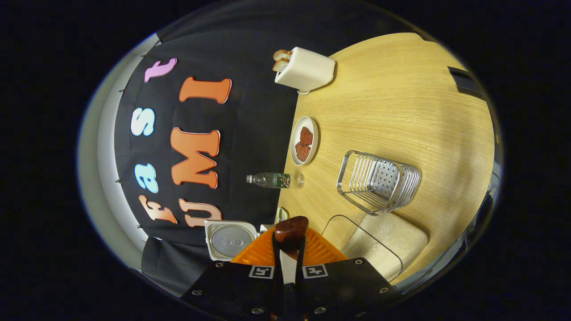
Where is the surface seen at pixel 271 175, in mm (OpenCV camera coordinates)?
(-55, 49, 513)

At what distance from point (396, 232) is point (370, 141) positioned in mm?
218

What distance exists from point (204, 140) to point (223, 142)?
11.1 cm

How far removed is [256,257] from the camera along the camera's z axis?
76mm

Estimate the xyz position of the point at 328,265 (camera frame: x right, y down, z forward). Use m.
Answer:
(0.024, 0.067, 0.061)

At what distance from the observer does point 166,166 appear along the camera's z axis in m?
0.65

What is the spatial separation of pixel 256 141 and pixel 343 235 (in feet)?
2.13

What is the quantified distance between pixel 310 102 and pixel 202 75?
2.032 feet

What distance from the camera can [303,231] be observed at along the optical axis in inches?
4.14

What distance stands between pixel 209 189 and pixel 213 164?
0.19 m

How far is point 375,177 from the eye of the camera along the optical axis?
24.1cm

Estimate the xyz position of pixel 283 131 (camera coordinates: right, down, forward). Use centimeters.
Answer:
(-1.9, -20.4, 78.3)

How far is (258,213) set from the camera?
929 mm

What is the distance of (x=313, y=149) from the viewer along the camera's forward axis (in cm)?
47.5

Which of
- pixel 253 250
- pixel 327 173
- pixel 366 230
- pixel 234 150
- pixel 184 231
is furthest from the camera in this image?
pixel 184 231

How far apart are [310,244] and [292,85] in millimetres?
533

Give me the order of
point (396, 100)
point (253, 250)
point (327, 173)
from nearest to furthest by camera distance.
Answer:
1. point (253, 250)
2. point (396, 100)
3. point (327, 173)

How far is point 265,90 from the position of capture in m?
0.68

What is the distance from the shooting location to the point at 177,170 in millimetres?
672

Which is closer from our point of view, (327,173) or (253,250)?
(253,250)

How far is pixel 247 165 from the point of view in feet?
2.59

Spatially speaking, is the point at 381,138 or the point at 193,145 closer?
the point at 381,138

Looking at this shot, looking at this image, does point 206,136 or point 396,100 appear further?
point 206,136
